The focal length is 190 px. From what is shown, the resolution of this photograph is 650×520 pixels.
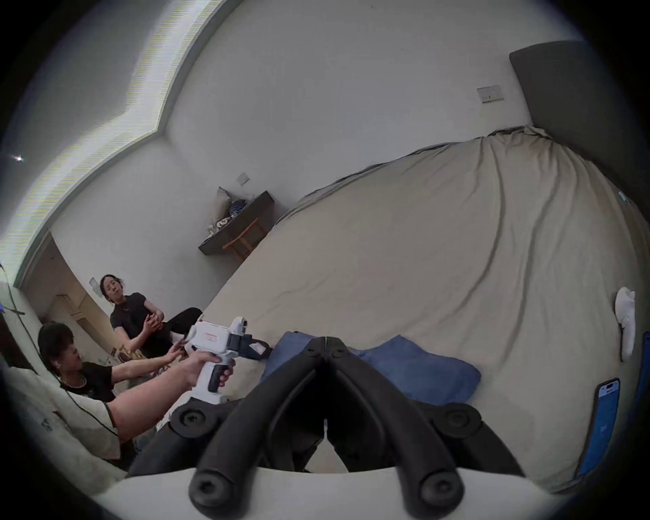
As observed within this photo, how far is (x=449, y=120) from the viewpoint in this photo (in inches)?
31.83

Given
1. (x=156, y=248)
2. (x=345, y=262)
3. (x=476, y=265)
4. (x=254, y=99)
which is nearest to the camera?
(x=476, y=265)

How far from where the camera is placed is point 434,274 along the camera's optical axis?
379 mm

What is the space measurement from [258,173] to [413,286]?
180.1 cm

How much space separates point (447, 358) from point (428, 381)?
48 mm

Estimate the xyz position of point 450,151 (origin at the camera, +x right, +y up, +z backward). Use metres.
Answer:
(0.699, 0.608, -0.808)

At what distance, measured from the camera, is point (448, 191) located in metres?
0.564

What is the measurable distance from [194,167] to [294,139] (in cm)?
154.9

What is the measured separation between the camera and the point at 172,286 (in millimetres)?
1790

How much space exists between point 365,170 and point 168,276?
7.663ft

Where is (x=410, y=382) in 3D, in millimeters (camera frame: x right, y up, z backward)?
(135, -193, -246)

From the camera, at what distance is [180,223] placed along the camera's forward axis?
1.891 metres

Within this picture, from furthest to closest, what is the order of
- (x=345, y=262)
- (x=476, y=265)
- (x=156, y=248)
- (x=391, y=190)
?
1. (x=156, y=248)
2. (x=391, y=190)
3. (x=345, y=262)
4. (x=476, y=265)

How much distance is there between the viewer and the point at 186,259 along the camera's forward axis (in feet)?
6.345

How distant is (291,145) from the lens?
1364mm

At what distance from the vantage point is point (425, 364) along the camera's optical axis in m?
0.255

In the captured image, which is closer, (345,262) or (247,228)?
(345,262)

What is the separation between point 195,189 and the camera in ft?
6.657

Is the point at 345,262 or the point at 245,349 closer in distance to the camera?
the point at 245,349

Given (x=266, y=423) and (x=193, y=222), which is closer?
(x=266, y=423)

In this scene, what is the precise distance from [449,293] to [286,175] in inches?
64.30

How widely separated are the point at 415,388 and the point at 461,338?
11.2cm

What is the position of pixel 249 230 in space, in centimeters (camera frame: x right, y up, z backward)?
(-67.5, 26.7, -162.1)
